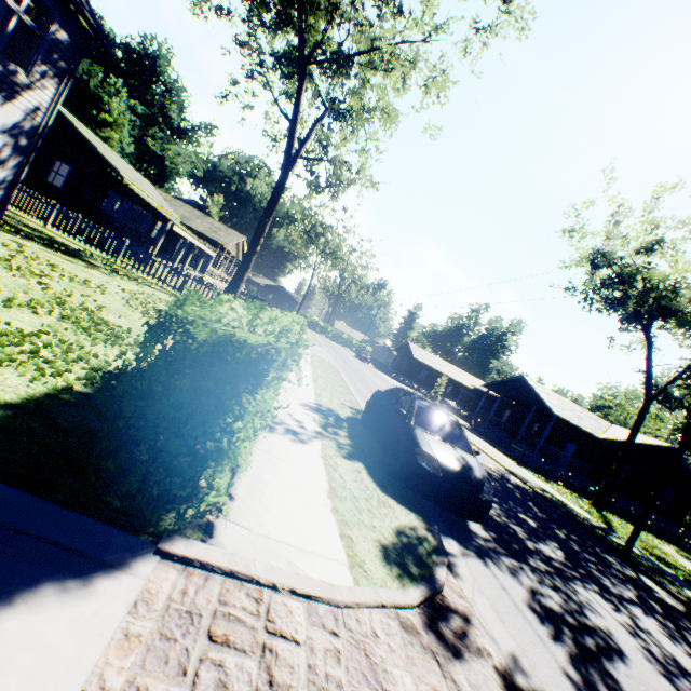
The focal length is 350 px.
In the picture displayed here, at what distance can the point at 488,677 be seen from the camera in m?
2.95

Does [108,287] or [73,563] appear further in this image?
[108,287]

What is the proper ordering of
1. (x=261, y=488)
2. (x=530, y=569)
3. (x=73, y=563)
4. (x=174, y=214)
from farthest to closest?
1. (x=174, y=214)
2. (x=530, y=569)
3. (x=261, y=488)
4. (x=73, y=563)

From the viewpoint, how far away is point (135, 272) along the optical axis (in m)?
17.4

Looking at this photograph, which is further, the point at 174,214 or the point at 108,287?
the point at 174,214

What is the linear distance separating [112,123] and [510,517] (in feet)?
197

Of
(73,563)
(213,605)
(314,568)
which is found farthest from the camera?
(314,568)

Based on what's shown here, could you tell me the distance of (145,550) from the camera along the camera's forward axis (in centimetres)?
248

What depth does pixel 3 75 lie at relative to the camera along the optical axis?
30.5ft

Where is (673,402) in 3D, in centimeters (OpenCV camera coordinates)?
(3779, 654, 3984)

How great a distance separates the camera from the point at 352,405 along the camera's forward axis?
39.2 feet

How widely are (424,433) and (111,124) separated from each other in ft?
192

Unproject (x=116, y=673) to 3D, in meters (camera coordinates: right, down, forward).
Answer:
(-1.15, 1.64, 1.73)

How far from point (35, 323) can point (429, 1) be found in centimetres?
1892

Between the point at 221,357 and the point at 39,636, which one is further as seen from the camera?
the point at 221,357

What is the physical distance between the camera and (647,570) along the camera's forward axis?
10.4 m

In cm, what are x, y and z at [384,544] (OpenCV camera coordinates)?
(46, 234, 406)

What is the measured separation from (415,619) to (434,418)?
4.75 meters

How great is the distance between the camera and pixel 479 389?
45.4 metres

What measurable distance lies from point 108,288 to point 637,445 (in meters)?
37.1

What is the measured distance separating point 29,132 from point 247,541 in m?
14.4

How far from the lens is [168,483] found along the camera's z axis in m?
2.45

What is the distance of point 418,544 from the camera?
14.7 ft
